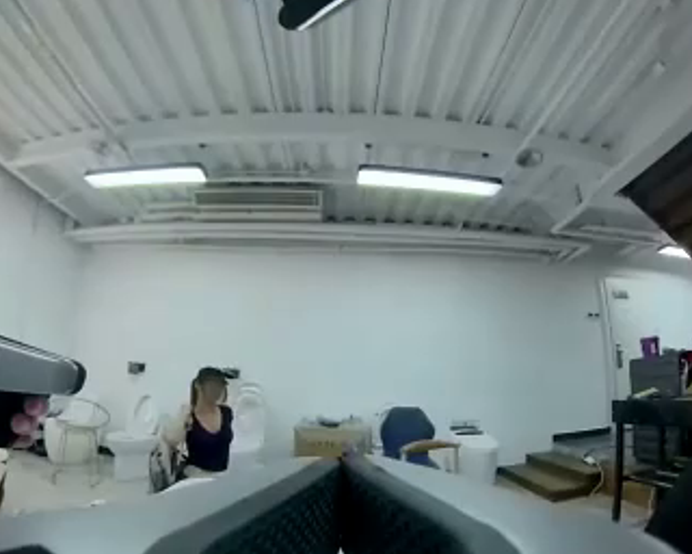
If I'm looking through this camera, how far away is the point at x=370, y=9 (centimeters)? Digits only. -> 152.6
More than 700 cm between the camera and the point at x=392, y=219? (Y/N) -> N
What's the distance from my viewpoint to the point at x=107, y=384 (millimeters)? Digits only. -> 3170
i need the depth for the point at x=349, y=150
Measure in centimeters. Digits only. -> 272.2
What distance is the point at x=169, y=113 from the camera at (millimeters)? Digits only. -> 2246
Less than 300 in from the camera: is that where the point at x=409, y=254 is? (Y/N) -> Y
